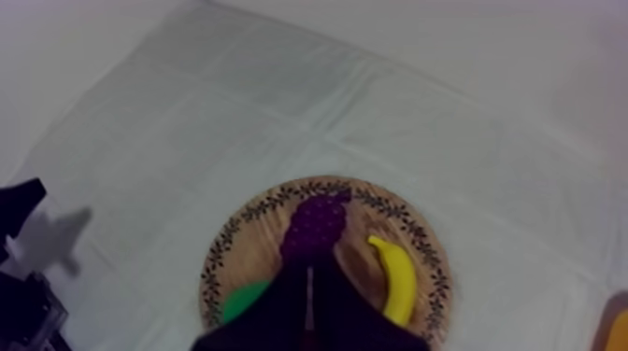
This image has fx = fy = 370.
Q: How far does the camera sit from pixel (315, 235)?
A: 42.6 cm
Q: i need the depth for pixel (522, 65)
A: 48.3 cm
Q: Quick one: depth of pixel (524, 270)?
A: 40.5 cm
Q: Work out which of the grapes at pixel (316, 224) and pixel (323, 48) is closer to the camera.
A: the grapes at pixel (316, 224)
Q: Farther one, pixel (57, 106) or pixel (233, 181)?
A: pixel (57, 106)
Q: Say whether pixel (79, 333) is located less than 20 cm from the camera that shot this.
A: no
